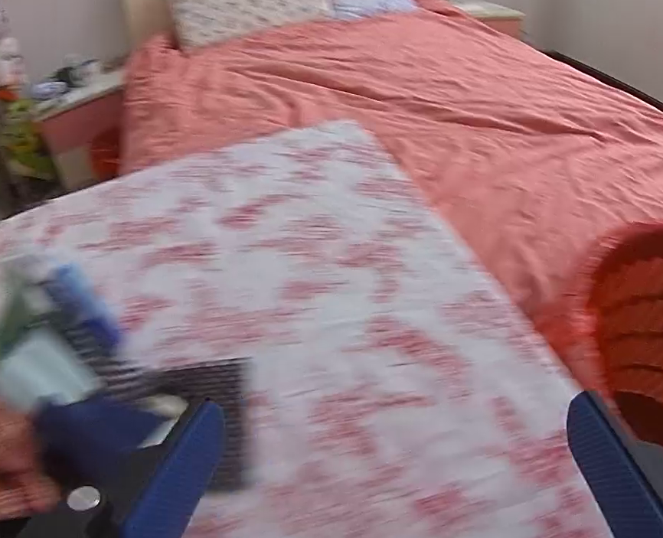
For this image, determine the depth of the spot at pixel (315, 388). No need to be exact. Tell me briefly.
It's about 23 centimeters away.

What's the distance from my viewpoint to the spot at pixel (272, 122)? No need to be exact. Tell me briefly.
About 106 centimeters from the camera.

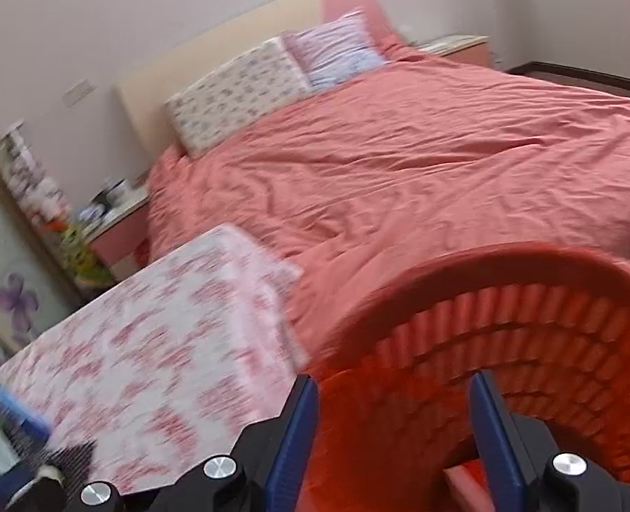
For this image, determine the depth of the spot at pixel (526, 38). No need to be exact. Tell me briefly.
It's about 250 centimeters away.

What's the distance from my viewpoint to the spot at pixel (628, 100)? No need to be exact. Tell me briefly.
About 88 centimeters from the camera.

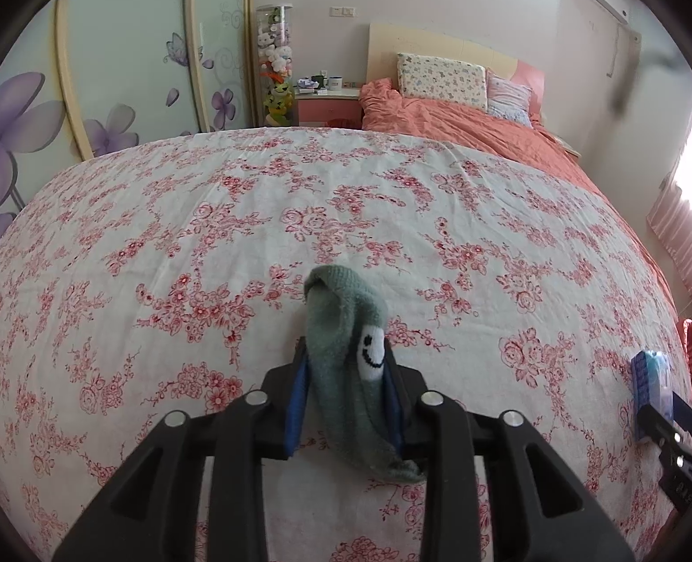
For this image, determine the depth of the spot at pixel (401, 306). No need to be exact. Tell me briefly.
It's about 15 centimeters away.

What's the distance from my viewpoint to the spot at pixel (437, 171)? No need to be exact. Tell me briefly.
About 25 centimeters from the camera.

